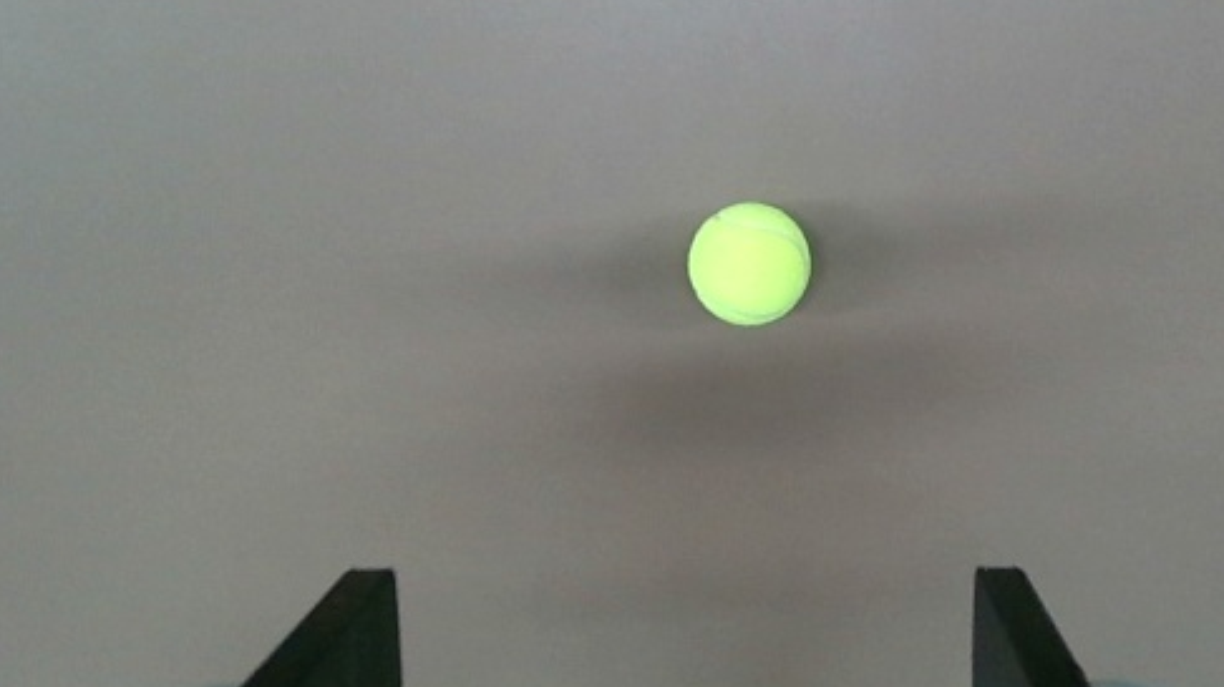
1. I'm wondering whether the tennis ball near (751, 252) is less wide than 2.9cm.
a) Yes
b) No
b
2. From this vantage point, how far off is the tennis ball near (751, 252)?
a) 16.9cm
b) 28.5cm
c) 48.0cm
c
